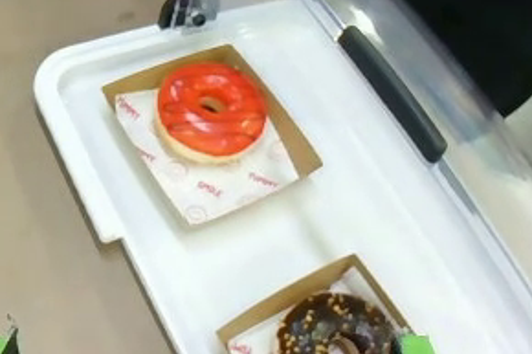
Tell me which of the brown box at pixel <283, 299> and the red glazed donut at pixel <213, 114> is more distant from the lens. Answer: The more distant is the red glazed donut.
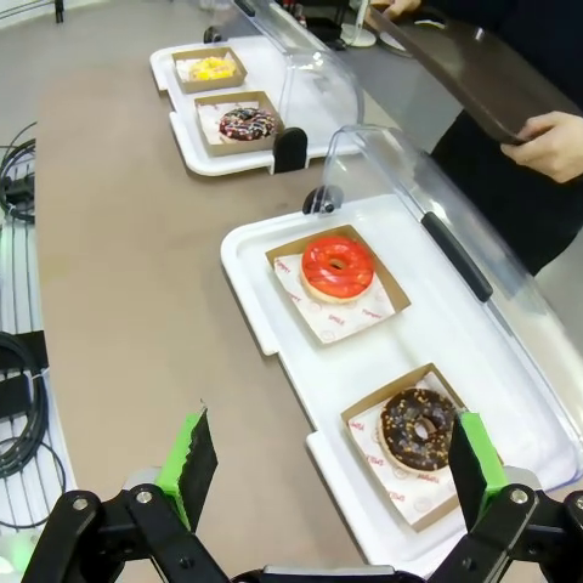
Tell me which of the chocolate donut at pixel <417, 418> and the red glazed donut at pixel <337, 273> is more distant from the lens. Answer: The more distant is the red glazed donut.
